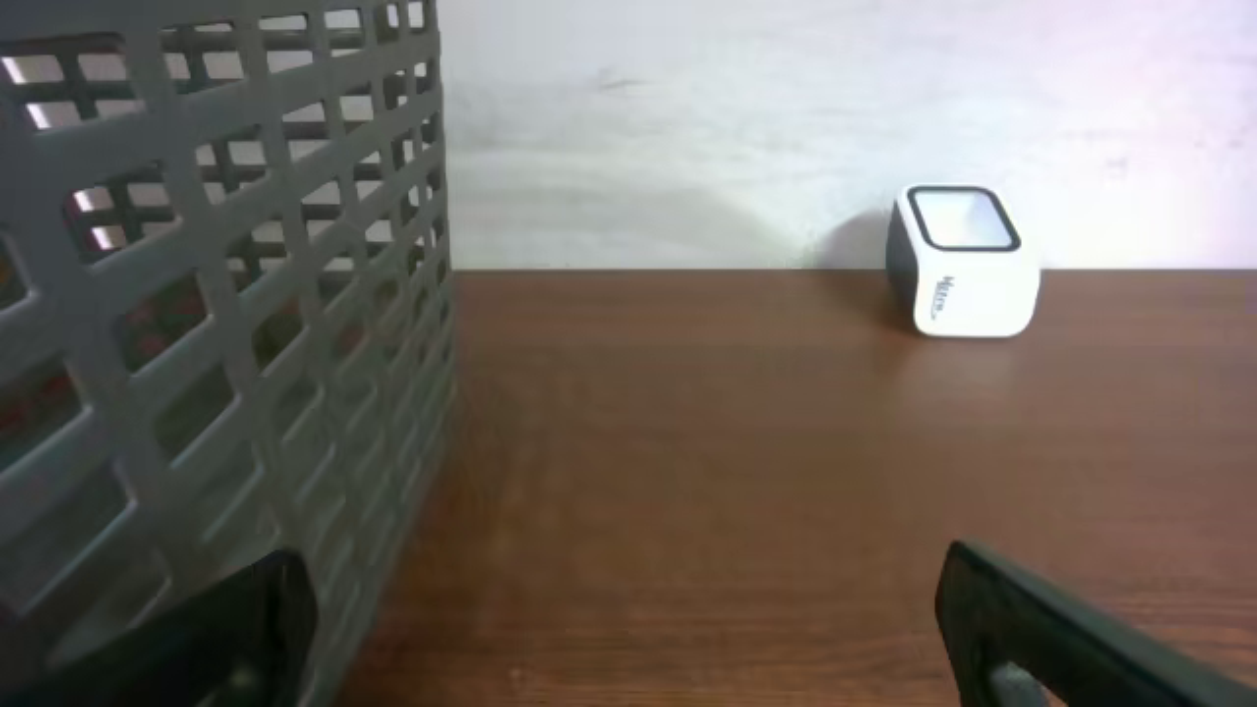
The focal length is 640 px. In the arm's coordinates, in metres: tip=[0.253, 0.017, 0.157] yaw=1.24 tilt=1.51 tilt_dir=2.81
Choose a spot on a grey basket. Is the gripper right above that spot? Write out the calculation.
Grey basket: pixel (228, 340)
Where the gripper would land: below the picture
Error right in the picture ≈ -0.095 m
Error up in the picture ≈ 0.067 m
Picture right, in the arm's axes = (cos(yaw), sin(yaw)) = (cos(1.24), sin(1.24)) = (0.325, 0.946)
Picture up, in the arm's axes = (-sin(yaw), cos(yaw)) = (-0.946, 0.325)
Move = error right · picture right + error up · picture up = -0.095 · (0.325, 0.946) + 0.067 · (-0.946, 0.325) = (-0.094, -0.068) m
Goal = tip + move = (0.253, 0.017) + (-0.094, -0.068) = (0.159, -0.051) m
Distance to move = √((-0.094)² + (-0.068)²) = 0.116 m
Lined up (within 0.02 m)? 0.116 ≥ 0.02, so no
